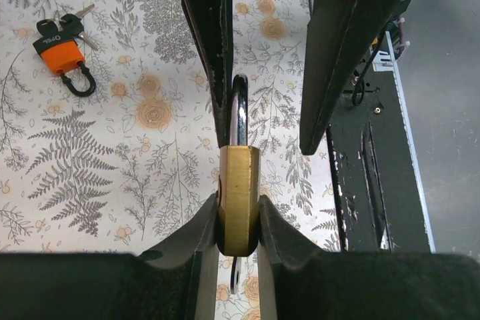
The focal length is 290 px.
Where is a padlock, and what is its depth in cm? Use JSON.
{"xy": [57, 48], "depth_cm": 35.0}
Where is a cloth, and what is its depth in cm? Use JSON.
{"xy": [88, 173], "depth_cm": 34.2}
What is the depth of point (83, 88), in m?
0.366
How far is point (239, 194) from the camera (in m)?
0.104
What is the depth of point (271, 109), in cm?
40.0
